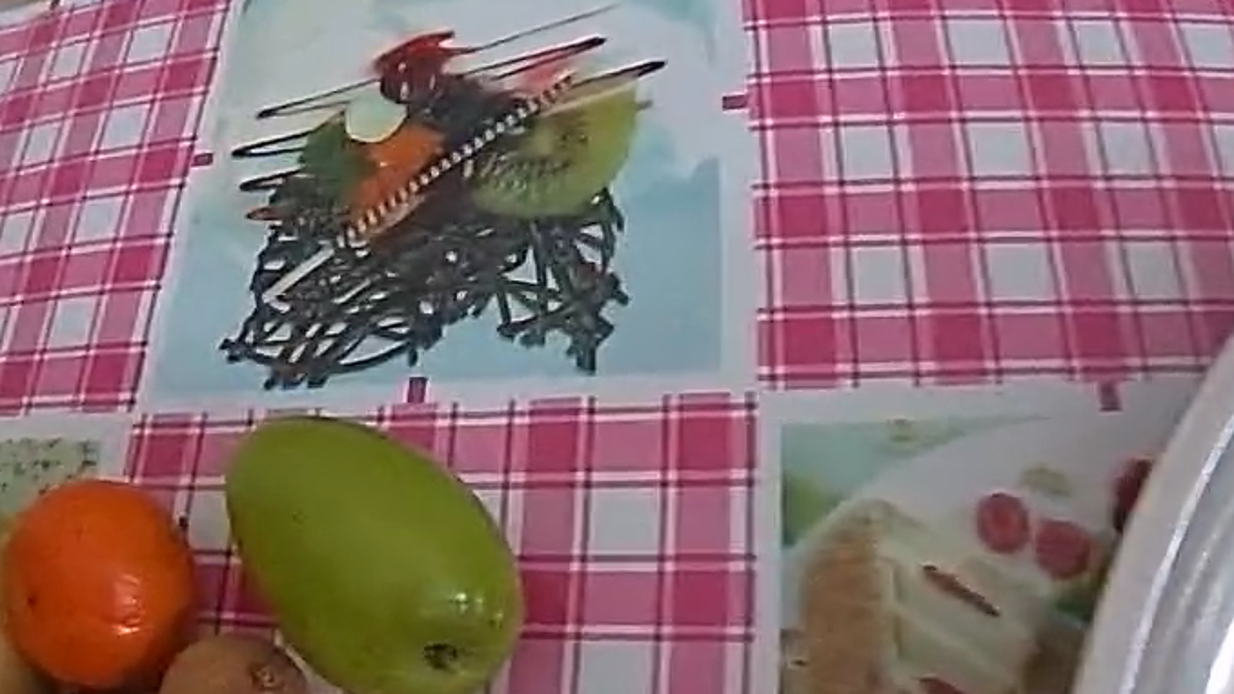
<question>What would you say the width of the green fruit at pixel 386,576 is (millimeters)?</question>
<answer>35 millimeters</answer>
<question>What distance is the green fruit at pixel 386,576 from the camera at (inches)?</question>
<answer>6 inches</answer>
